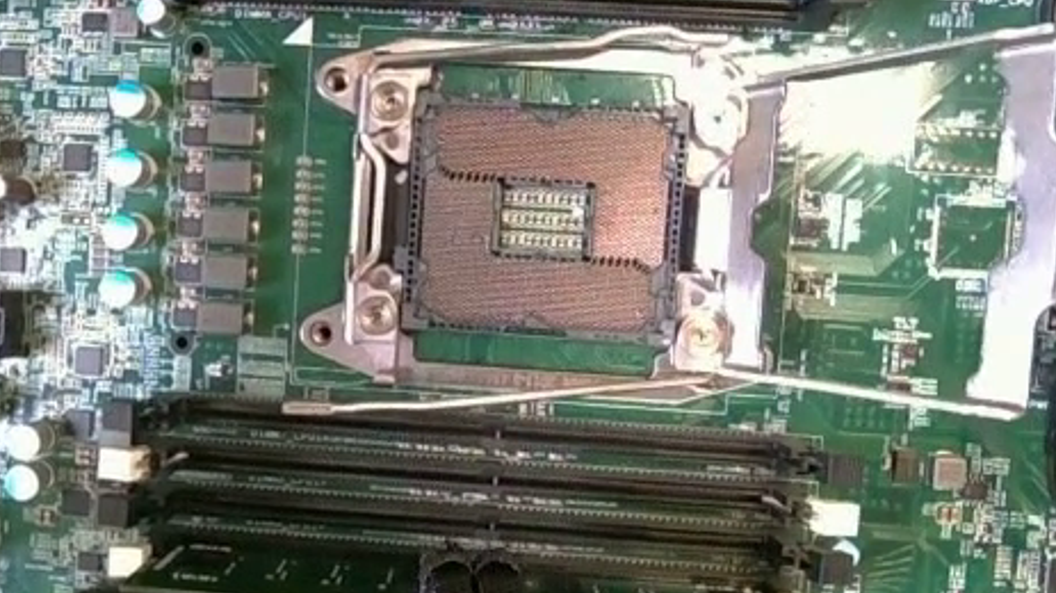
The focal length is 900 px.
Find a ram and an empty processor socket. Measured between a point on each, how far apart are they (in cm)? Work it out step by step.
Ram: at (249, 575), depth ~ 18.3 cm
Empty processor socket: at (541, 215), depth ~ 19.6 cm
Difference across the image ~ 9.7 cm
Depth difference = 19.6 - 18.3 = 1.3 cm
Distance = sqrt(difference across the image**2 + depth difference**2) = sqrt(9.7**2 + 1.3**2) = 9.8 cm
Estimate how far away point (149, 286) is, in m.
0.20
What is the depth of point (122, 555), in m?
0.19
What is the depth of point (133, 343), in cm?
20.5
